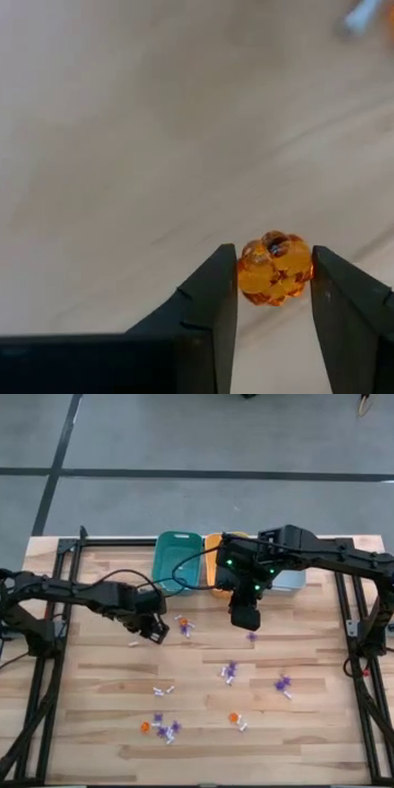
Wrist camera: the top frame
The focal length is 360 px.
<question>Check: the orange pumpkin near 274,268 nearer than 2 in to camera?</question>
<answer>no</answer>
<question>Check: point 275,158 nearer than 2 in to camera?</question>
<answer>no</answer>
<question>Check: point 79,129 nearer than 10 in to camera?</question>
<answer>yes</answer>
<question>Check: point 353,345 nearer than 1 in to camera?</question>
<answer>no</answer>
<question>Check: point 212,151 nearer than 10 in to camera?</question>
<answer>yes</answer>
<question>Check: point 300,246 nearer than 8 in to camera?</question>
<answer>yes</answer>
